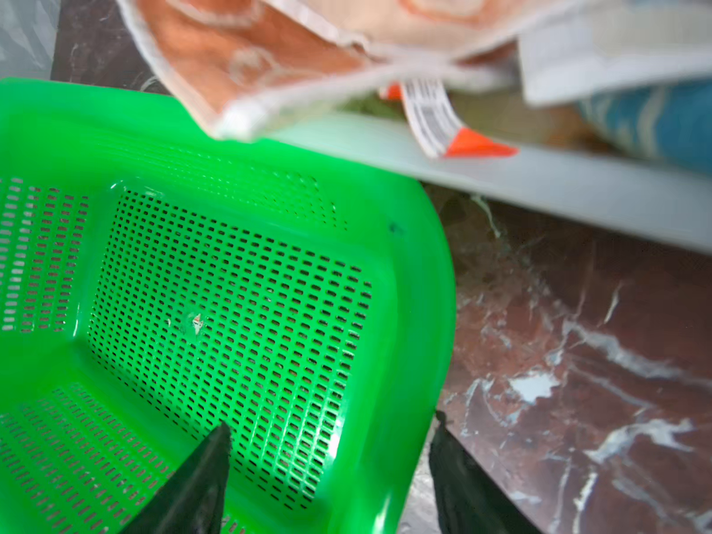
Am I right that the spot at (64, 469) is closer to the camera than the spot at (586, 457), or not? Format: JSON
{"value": false}

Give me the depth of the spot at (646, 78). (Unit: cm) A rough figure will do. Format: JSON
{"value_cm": 7}

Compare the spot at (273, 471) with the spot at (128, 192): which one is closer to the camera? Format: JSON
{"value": "spot at (273, 471)"}

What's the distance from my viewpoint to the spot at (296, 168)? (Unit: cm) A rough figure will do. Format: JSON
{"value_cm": 12}

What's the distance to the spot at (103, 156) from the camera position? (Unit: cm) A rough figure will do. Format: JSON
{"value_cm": 24}

